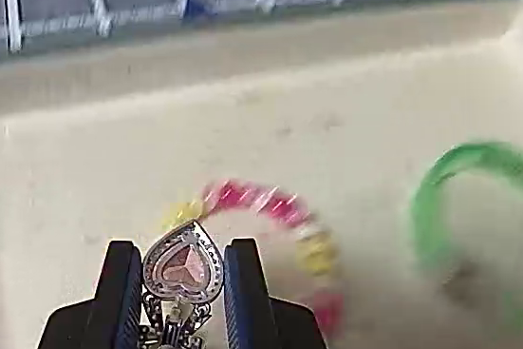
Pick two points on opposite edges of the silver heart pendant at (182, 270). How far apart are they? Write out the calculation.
Real size: about 1.8 cm
Edge pixels: (182, 225), (182, 300)
Apparent size = 300 - 225 = 75 px
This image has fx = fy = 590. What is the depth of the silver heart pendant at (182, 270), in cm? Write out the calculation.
Depth = focal length * real size / apparent size = 590 * 1.8 / 75 = 14.2 cm
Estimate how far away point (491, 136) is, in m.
0.233
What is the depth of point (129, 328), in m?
0.096
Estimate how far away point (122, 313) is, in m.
0.095
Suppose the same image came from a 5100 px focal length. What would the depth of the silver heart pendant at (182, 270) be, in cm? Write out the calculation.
Depth = focal length * real size / apparent size = 5100 * 1.8 / 75 = 122.4 cm
